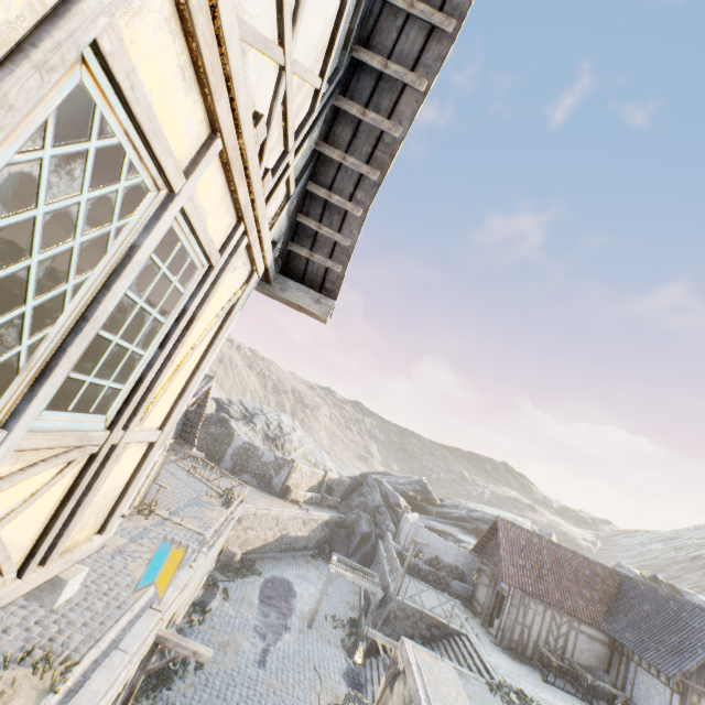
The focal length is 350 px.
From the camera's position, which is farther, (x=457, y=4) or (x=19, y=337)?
(x=457, y=4)

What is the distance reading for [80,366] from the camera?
1.83m

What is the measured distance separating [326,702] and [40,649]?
39.0 feet

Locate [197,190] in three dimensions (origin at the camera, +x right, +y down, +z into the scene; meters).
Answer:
(-0.92, -0.97, 2.11)

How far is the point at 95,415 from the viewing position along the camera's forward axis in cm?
216

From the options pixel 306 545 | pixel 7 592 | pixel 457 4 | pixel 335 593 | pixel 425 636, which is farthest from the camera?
pixel 306 545

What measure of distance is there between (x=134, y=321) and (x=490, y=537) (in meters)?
27.0

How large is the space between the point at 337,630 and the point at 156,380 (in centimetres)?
2289

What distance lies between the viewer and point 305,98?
2.90 metres

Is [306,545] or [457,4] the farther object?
[306,545]

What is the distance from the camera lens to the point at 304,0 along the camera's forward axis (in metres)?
2.12

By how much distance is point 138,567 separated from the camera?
34.9 feet

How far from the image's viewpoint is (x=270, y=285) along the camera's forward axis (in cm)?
425

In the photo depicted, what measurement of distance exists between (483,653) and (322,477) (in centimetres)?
2125

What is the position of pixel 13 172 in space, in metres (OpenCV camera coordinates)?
(-1.07, -0.57, 1.12)

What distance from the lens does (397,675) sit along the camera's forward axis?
13.4m

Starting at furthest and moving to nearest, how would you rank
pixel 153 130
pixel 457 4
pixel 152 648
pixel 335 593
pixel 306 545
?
pixel 306 545, pixel 335 593, pixel 152 648, pixel 457 4, pixel 153 130

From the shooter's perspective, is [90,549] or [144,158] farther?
[90,549]

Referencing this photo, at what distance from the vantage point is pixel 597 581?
20750 mm

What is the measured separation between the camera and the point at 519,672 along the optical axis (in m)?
16.2

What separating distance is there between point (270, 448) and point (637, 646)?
30093 millimetres

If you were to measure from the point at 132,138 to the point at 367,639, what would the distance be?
24035 millimetres

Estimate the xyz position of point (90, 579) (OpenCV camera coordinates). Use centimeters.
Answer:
(-680, 591, 916)
